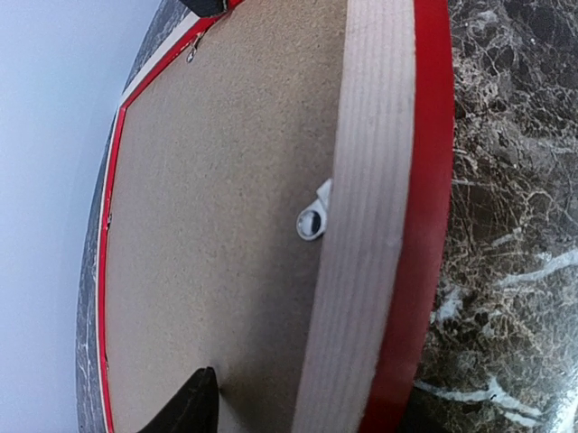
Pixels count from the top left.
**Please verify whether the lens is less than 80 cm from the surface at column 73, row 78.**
yep

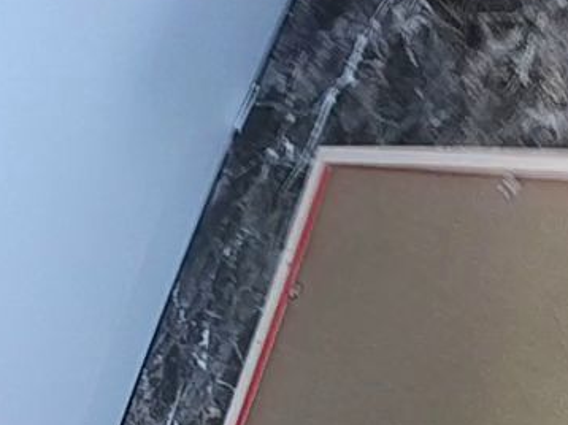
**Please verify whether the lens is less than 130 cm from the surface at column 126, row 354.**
yep

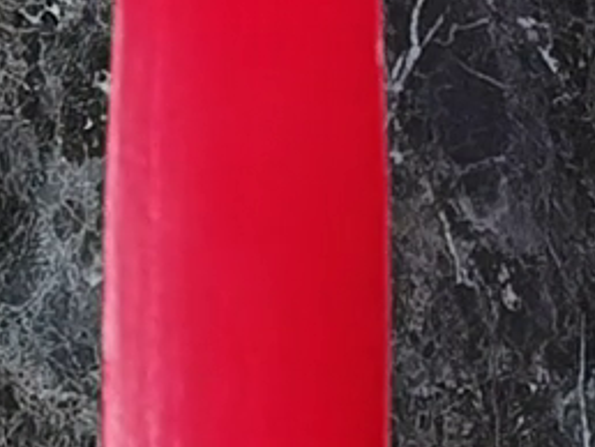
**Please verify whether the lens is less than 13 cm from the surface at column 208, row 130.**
yep

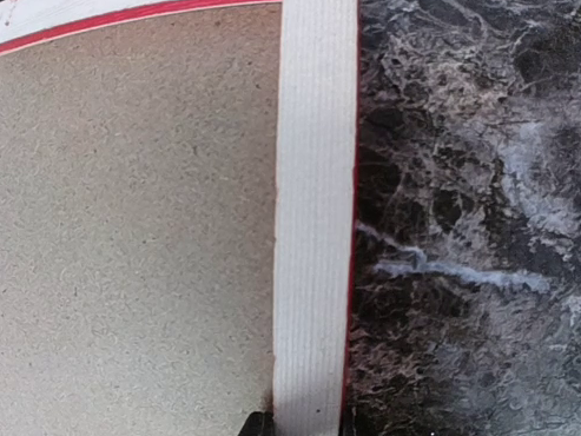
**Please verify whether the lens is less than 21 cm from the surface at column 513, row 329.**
yep

